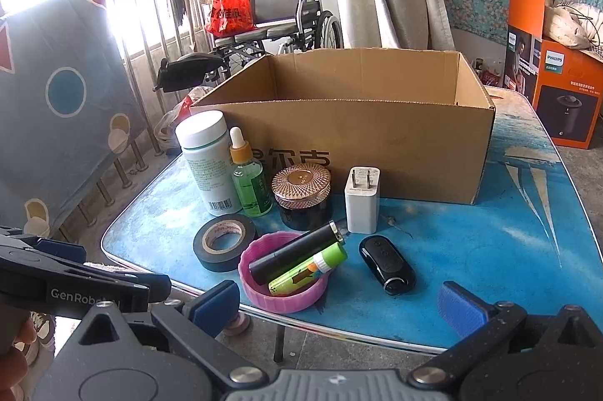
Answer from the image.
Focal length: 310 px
If both sat the same distance from one lamp, which of the black key fob or the cardboard box at 413,115 would cast the smaller shadow?
[a] the cardboard box
[b] the black key fob
[b] the black key fob
If the image were rotated 180 degrees in its own plane, which side of the black cylinder at 278,261 would the black key fob be on, left or right?
[a] right
[b] left
[b] left
Which half of the picture (left or right) would you mask so that the part of the cardboard box at 413,115 disappears?
[a] left
[b] right
[b] right
To find the black key fob in the image after spotting the black cylinder at 278,261, should I look left or right?
[a] right
[b] left
[a] right
Compared with the black key fob, is the cardboard box at 413,115 the object that calls for a wider grip from the robot hand?
[a] no
[b] yes
[b] yes
